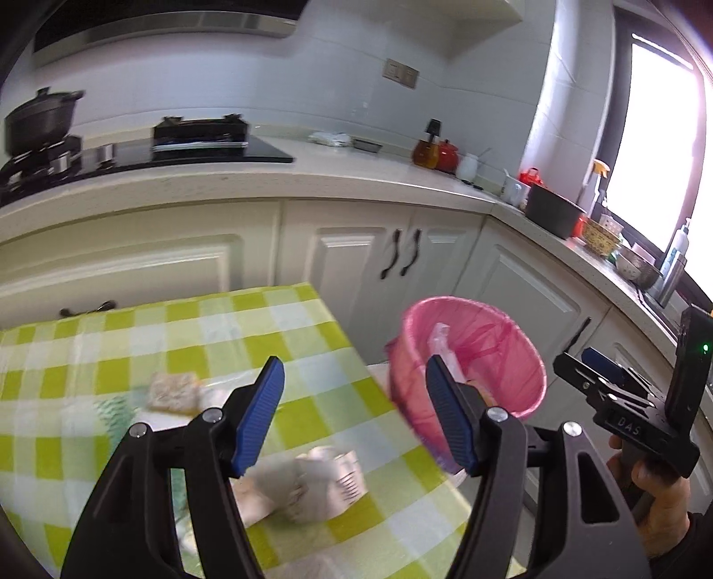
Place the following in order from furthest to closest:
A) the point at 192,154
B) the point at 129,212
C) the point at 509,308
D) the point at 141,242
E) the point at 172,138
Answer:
the point at 509,308 → the point at 172,138 → the point at 192,154 → the point at 141,242 → the point at 129,212

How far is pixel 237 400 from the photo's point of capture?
3.55 inches

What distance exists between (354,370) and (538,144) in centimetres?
106.4

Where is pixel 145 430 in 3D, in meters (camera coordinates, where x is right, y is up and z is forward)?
(-0.069, -0.045, 0.063)

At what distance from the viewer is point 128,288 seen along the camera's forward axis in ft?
1.113

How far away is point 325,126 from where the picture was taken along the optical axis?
2.915ft

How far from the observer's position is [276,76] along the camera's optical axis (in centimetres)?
67.9

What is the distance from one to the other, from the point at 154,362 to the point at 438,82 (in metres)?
1.407

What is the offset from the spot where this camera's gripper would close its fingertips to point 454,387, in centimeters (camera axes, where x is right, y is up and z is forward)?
(3.8, -0.1, -3.6)

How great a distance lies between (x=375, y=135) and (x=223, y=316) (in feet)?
3.213

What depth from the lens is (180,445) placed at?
66mm

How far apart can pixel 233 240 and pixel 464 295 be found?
71.3cm

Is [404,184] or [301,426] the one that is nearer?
[301,426]

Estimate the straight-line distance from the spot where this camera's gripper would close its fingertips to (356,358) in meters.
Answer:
0.262

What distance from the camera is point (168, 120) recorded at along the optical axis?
37.4 cm

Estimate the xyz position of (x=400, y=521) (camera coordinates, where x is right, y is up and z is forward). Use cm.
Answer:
(4.7, -23.2, 20.6)

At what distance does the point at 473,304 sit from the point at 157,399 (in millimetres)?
477

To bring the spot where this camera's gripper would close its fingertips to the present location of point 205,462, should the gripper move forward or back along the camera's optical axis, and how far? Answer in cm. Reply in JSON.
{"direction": "back", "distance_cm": 7.3}

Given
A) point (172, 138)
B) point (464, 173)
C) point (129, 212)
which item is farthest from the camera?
point (464, 173)

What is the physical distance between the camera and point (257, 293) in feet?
1.468

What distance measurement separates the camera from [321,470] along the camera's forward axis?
0.193 metres

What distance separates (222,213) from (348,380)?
0.994 feet

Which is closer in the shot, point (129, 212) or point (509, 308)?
point (129, 212)

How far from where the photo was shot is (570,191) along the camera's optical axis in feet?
2.862

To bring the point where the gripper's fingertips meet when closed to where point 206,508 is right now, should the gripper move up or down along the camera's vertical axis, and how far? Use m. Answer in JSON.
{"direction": "down", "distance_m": 0.018}

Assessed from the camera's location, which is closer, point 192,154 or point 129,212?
point 129,212

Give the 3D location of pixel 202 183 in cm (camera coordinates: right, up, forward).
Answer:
(-20.2, 14.5, 30.2)
